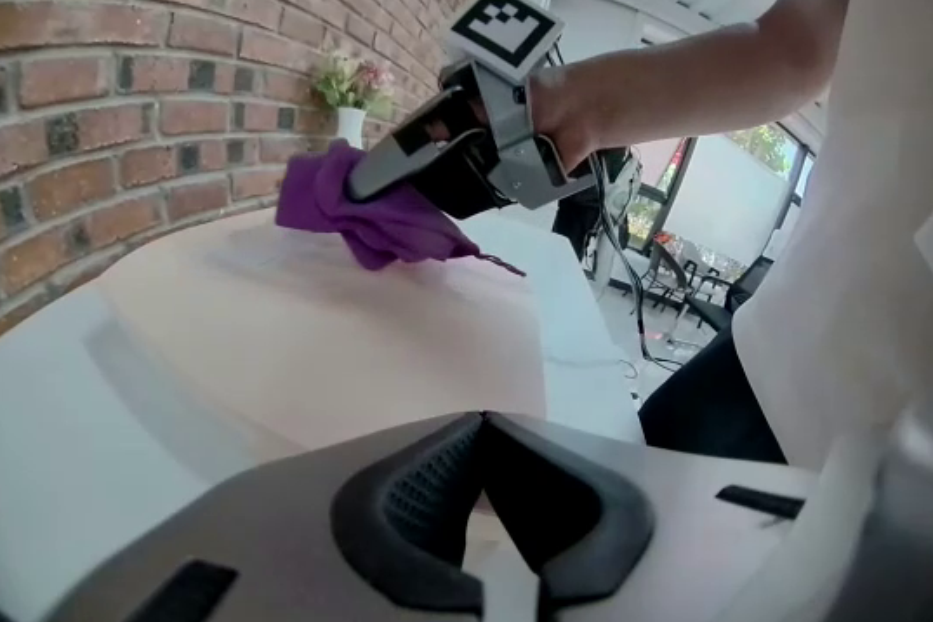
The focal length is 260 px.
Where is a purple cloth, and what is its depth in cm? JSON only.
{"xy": [402, 226], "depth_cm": 19.4}
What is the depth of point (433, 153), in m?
0.163
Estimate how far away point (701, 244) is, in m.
2.677
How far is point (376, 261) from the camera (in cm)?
21.0
